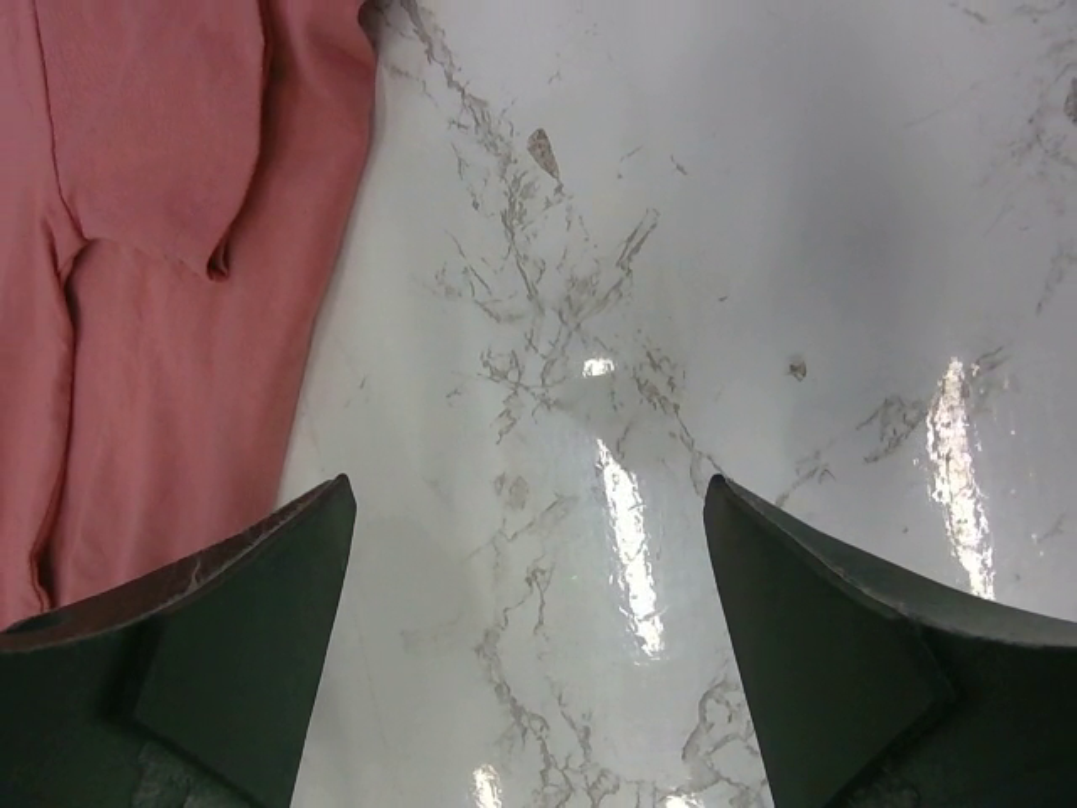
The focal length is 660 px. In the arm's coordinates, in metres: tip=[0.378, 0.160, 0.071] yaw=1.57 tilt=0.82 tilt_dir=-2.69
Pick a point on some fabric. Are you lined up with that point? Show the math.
Fabric: at (185, 138)
Where the gripper would land if it went straight down: (610, 448)
Gap right in the image ~ -0.152 m
Gap up in the image ~ 0.104 m
Image right, in the arm's axes = (cos(yaw), sin(yaw)) = (cos(1.57), sin(1.57)) = (0.001, 1.000)
Image up, in the arm's axes = (-sin(yaw), cos(yaw)) = (-1.000, 0.001)
Move = gap right * image right + gap up * image up = -0.152 * (0.001, 1.000) + 0.104 * (-1.000, 0.001) = (-0.104, -0.152) m
Goal = tip + move = (0.378, 0.160) + (-0.104, -0.152) = (0.274, 0.008) m
Length of the move = sqrt((-0.104)**2 + (-0.152)**2) = 0.184 m
Lined up (within 0.02 m)? 0.184 >= 0.02, so no
